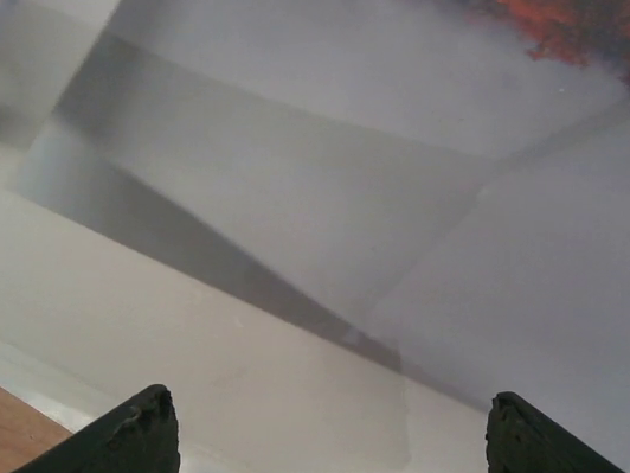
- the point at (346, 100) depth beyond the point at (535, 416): 93 mm
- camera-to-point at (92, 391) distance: 171 mm
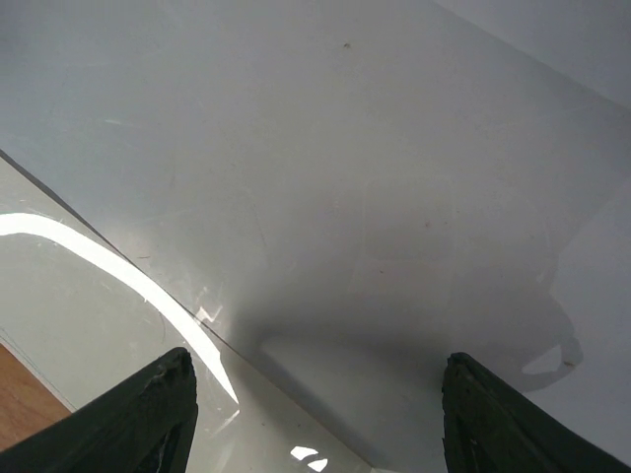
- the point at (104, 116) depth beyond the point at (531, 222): 22 mm
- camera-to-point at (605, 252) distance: 90 mm
